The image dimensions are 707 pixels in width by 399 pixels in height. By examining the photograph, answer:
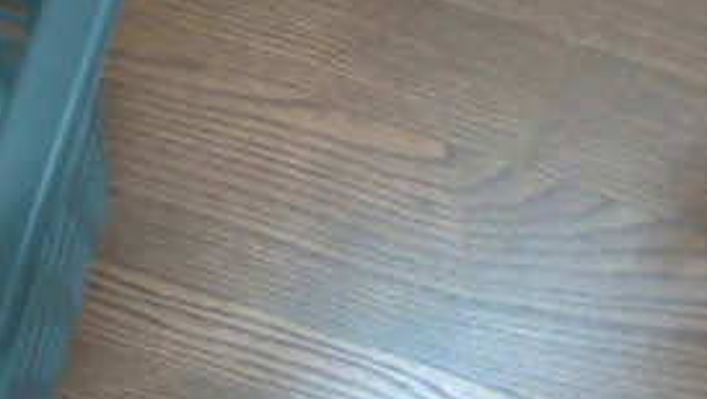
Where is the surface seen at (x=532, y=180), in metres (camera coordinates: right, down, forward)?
(0.102, -0.011, 0.485)

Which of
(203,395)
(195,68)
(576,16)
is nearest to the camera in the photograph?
(203,395)

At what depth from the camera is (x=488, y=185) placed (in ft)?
1.58

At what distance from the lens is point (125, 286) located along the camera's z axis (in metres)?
0.44

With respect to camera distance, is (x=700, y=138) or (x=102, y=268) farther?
(x=700, y=138)

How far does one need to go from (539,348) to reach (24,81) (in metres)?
0.35

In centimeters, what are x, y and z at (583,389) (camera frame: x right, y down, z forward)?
(12.5, 10.3, 46.0)

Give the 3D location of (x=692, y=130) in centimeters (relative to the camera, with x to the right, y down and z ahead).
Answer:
(20.2, -4.1, 50.5)

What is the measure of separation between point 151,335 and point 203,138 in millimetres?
111

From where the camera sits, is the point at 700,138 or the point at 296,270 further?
the point at 700,138

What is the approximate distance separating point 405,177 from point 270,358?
12.5 centimetres

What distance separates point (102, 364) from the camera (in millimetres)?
431

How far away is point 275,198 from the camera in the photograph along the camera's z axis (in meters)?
0.46

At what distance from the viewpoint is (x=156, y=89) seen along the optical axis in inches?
18.45

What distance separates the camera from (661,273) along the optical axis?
1.579 ft

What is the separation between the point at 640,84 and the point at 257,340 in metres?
0.27

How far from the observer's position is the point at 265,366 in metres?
0.44

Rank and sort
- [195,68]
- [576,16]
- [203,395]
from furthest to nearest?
[576,16], [195,68], [203,395]

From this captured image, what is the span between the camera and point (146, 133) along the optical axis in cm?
46.2

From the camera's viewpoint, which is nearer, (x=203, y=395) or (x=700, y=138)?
(x=203, y=395)

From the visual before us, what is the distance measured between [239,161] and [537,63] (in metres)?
0.19

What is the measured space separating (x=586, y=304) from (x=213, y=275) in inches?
8.12

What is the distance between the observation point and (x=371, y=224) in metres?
0.47
